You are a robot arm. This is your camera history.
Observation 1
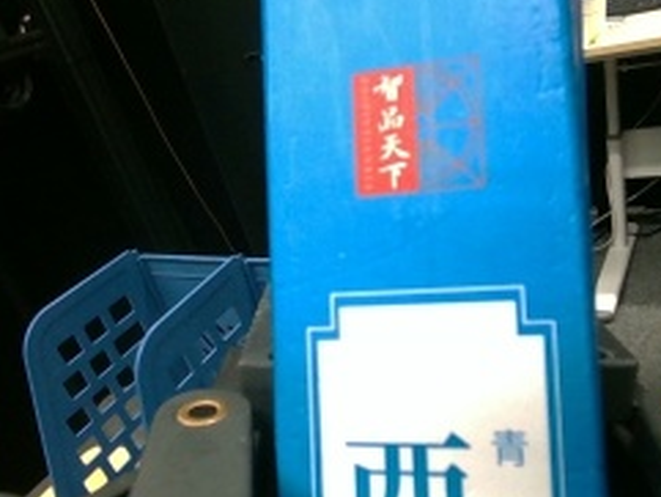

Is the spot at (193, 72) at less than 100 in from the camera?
yes
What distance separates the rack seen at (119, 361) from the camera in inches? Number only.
13.4
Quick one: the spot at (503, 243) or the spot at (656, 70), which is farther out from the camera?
spot at (656, 70)
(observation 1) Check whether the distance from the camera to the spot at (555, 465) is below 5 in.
yes
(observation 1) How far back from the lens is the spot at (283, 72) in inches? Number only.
2.9
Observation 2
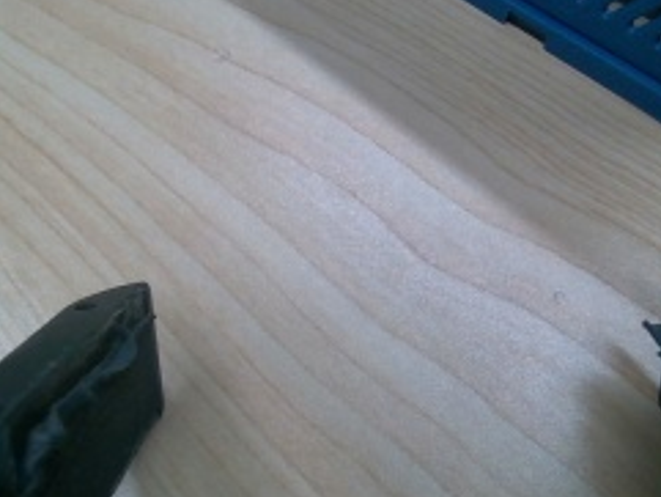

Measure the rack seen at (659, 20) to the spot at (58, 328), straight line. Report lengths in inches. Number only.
4.9
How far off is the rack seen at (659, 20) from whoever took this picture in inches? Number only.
4.8
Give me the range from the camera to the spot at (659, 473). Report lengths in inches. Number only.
3.7
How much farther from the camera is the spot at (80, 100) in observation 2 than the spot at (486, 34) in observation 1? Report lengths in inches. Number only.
2.9
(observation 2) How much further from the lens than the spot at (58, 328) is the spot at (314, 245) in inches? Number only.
1.8
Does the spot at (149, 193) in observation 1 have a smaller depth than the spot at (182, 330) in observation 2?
no
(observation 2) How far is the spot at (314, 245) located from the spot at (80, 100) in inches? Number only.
2.6
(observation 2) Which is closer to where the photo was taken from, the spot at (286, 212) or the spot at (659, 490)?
spot at (659, 490)
